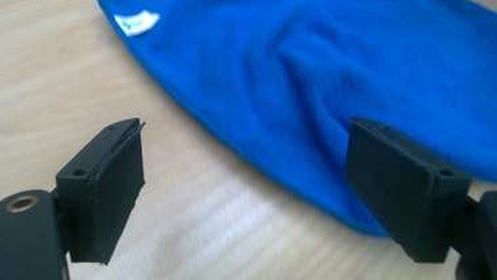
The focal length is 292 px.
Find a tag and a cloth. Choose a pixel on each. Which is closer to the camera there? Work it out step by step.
Tag: pixel (137, 23), depth ≈ 22.7 cm
Cloth: pixel (304, 73), depth ≈ 19.1 cm
Depths: 19.1 < 22.7
Closer: cloth
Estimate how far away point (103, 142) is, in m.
0.081
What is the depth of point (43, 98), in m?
0.190
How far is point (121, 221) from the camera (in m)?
0.079
